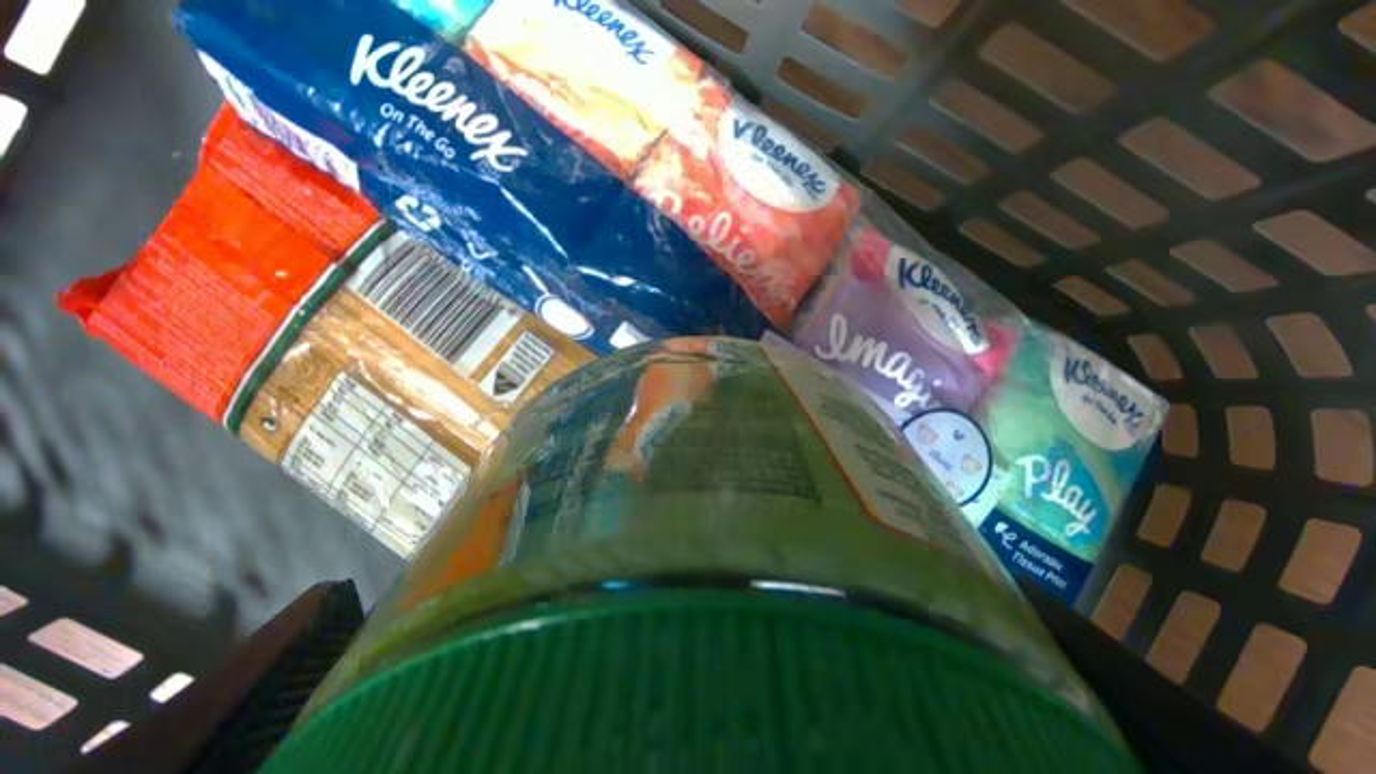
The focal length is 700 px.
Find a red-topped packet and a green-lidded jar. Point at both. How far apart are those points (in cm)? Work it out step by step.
Red-topped packet: at (753, 192), depth ≈ 18.5 cm
Green-lidded jar: at (704, 594), depth ≈ 5.5 cm
Offset in the image plane ≈ 7.0 cm
Depth offset = 18.5 − 5.5 = 13.0 cm
Total distance = √(offset in the image plane² + depth offset²) = √(7.0² + 13.0²) = 14.8 cm
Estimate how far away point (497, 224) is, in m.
0.173
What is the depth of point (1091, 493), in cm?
19.7
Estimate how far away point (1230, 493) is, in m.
0.197
